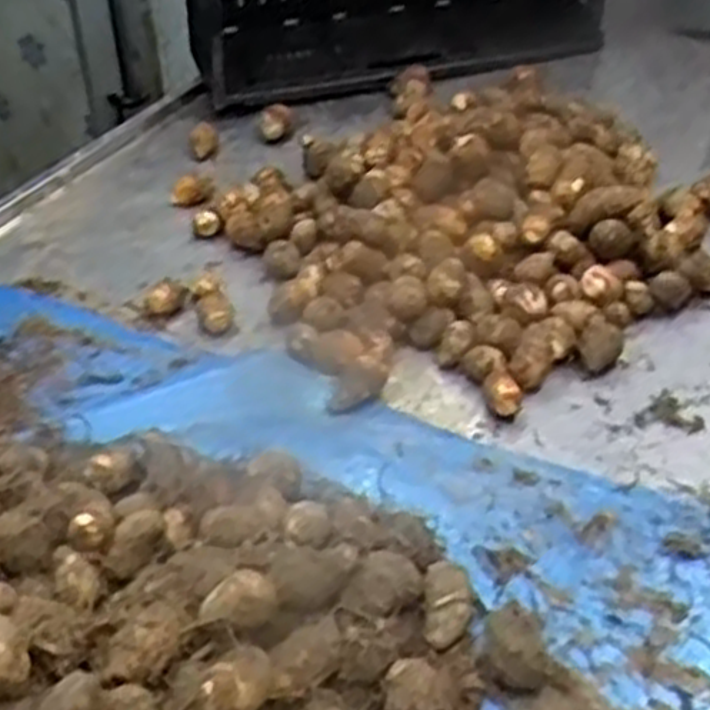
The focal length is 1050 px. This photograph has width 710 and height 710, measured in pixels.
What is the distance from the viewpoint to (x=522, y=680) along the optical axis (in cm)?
68.8

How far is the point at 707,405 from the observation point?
90.3cm

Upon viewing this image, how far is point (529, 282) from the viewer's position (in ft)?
3.22

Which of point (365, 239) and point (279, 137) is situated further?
point (279, 137)

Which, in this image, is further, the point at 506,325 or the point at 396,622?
the point at 506,325

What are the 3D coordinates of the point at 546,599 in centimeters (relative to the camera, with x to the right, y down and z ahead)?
(13.2, 17.0, 76.1)

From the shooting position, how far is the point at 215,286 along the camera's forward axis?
1063mm

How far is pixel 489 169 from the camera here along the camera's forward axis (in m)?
1.10

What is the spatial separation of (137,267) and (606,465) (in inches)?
21.60

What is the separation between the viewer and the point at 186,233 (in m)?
1.18

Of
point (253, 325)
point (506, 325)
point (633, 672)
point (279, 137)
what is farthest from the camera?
point (279, 137)

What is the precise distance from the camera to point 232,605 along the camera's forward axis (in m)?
0.67

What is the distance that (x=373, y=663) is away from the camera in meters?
0.69

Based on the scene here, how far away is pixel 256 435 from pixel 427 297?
21.0 cm

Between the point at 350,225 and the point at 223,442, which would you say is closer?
the point at 223,442

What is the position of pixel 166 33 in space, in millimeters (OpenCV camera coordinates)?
(-421, -720, 2274)

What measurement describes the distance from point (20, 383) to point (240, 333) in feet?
0.72

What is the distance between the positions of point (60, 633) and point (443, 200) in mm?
652

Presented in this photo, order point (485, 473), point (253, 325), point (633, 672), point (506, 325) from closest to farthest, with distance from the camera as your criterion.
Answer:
point (633, 672) < point (485, 473) < point (506, 325) < point (253, 325)

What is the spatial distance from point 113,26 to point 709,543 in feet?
6.14

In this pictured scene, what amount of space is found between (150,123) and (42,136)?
3.736 ft

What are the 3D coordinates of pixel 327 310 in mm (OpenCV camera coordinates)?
(-27, -44, 1027)

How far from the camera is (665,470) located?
0.85 meters
